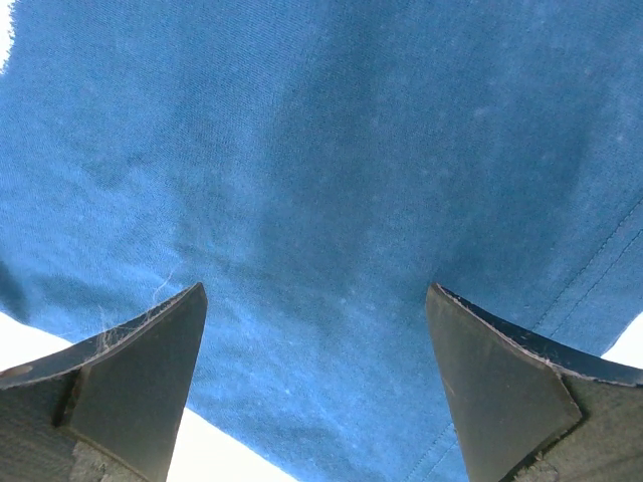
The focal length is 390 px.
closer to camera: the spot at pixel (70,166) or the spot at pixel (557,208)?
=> That would be the spot at pixel (557,208).
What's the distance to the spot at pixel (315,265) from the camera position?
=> 6.4 inches.
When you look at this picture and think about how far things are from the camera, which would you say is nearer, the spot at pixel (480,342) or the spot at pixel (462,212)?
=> The spot at pixel (480,342) is closest.
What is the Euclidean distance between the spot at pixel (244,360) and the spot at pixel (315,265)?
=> They're about 2.6 inches apart.
